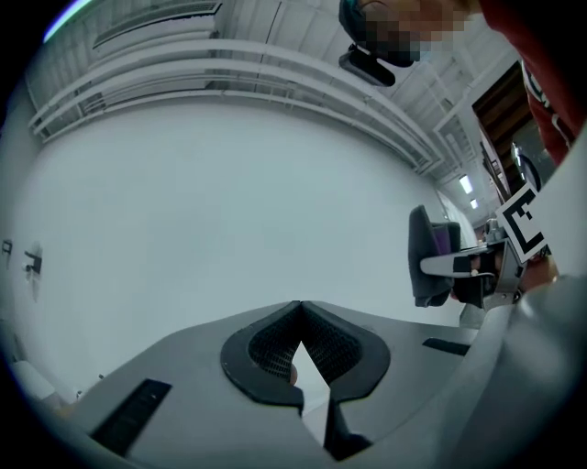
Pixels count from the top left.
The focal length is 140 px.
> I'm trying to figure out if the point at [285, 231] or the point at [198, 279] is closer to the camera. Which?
point at [198, 279]
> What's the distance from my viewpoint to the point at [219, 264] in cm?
47.2
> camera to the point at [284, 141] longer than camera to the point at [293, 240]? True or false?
True.
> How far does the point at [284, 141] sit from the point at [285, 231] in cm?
69.0
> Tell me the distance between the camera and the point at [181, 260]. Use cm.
42.5
